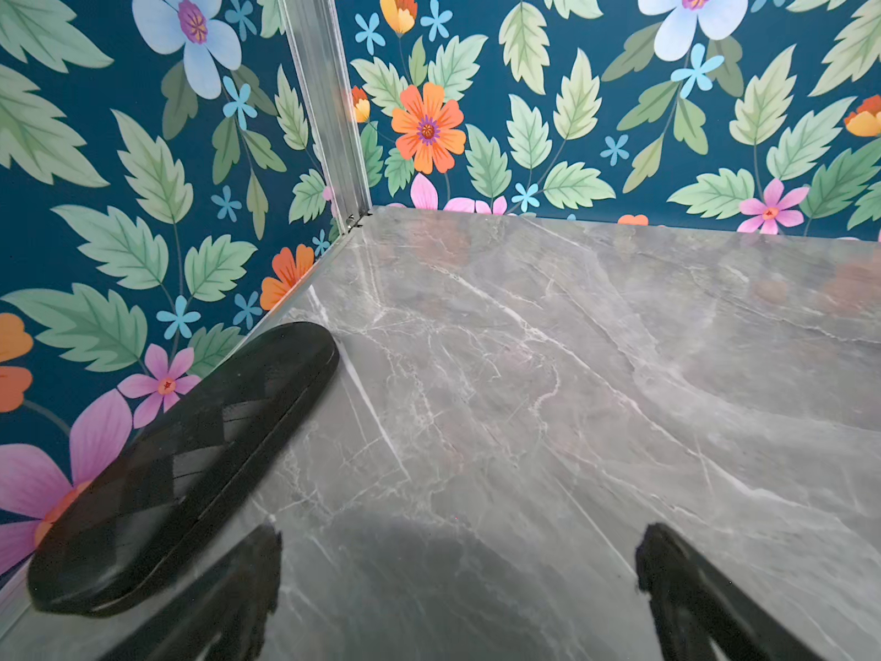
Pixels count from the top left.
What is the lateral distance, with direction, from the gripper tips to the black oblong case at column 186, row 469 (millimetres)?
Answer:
left: 129 millimetres
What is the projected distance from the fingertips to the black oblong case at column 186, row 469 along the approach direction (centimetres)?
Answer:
6.3 centimetres
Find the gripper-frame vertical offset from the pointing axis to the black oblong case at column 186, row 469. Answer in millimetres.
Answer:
down: 41 millimetres
